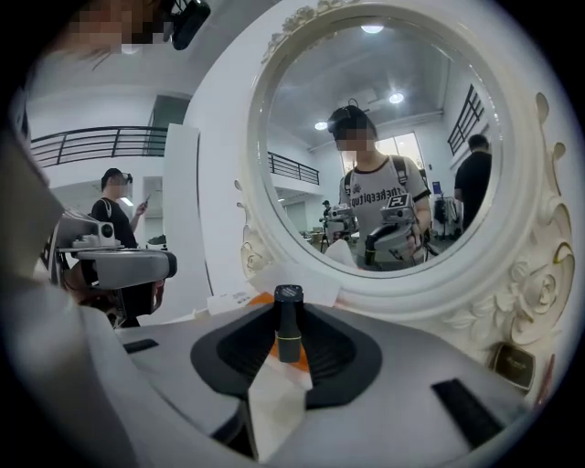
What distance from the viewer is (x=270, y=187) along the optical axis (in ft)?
1.058

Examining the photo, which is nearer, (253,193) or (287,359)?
(287,359)

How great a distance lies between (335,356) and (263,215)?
0.271 meters

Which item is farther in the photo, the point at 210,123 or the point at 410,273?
the point at 210,123

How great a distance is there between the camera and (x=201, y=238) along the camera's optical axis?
0.904 meters

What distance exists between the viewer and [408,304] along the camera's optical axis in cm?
12.3

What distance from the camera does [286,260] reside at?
0.257 m

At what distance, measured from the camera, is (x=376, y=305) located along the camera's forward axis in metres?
0.150

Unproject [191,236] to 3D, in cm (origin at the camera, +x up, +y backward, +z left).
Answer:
(-2.7, -85.4, 72.0)

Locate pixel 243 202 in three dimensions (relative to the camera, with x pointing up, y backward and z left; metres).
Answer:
(0.078, -0.343, 0.128)

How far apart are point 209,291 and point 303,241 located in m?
1.038

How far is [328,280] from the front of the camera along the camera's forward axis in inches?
7.29

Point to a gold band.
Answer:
[291,338]

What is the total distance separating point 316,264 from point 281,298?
14.8 centimetres

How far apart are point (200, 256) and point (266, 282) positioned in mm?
975

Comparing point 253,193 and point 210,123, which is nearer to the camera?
point 253,193

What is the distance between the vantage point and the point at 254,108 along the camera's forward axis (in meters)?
0.284

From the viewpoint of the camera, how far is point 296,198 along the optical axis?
4.183 m
